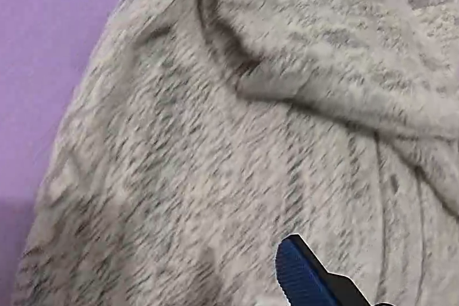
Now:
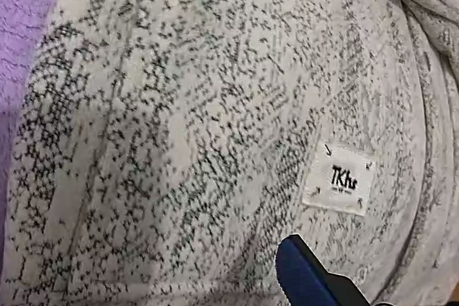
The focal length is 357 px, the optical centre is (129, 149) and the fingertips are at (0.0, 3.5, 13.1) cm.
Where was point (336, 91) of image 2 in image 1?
[265, 255]
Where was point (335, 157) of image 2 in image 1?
out of view
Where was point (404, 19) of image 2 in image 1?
[371, 148]
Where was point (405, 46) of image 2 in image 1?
[365, 180]
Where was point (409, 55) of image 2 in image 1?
[369, 188]
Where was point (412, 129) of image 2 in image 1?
[361, 259]
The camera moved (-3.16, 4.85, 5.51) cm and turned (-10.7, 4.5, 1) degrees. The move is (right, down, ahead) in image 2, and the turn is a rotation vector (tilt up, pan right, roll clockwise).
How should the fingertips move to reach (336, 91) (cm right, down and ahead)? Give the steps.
In image 1: (265, 255)
Lens distortion: too large to triangulate
Estimated depth ≈ 14.1 cm
Right of the camera ≈ 9.5 cm
Down from the camera ≈ -2.6 cm
From the fingertips = (right, down, depth) - fingertips = (9.5, -2.6, 14.1) - (0.0, 3.5, 13.1) = (9.5, -6.1, 1.0) cm
Would the fingertips close on that exact spot? no
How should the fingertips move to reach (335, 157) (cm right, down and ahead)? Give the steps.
In image 1: out of view, so can't triangulate
Estimated depth ≈ 14.0 cm
Right of the camera ≈ 9.2 cm
Down from the camera ≈ 0.4 cm
From the fingertips = (right, down, depth) - fingertips = (9.2, 0.4, 14.0) - (0.0, 3.5, 13.1) = (9.2, -3.1, 0.9) cm
Would the fingertips close on that exact spot? no
